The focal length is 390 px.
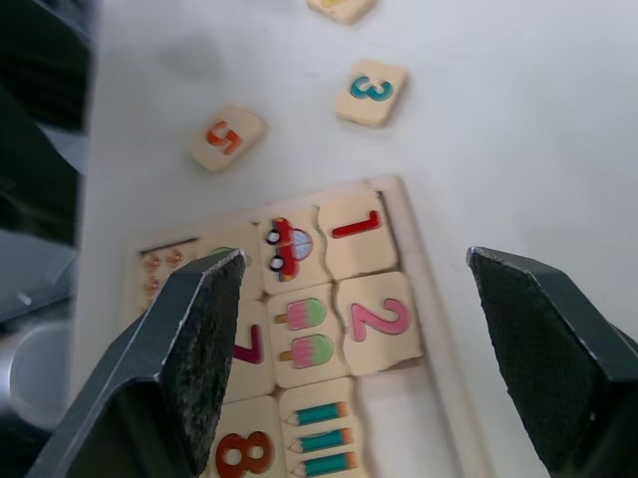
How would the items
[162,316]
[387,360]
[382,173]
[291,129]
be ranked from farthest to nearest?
[291,129] → [382,173] → [387,360] → [162,316]

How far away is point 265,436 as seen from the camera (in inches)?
5.26

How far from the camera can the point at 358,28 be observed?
20.9cm

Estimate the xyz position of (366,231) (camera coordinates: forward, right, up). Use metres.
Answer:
(0.155, 0.019, 0.002)

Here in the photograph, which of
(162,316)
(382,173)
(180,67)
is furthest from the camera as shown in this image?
(180,67)

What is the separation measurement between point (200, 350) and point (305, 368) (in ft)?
0.255

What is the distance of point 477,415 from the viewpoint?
0.126 m

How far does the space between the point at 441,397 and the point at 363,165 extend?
3.90 inches

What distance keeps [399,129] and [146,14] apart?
200 millimetres

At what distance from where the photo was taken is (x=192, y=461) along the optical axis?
0.067 m

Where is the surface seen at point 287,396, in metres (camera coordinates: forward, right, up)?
(0.137, -0.011, -0.057)

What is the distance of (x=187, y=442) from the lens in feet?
0.213

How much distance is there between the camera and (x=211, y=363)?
0.243 feet

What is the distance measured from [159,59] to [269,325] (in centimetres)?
18.4

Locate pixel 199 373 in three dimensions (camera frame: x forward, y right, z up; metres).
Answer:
(0.069, -0.021, -0.024)

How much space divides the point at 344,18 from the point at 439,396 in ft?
0.638

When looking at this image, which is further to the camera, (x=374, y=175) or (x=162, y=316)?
(x=374, y=175)

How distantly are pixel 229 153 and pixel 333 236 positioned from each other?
0.231 feet

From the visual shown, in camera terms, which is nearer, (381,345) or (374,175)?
(381,345)

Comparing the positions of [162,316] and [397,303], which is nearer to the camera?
[162,316]

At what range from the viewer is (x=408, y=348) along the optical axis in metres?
0.136

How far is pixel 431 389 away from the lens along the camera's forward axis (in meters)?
0.131

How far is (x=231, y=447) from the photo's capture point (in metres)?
0.134
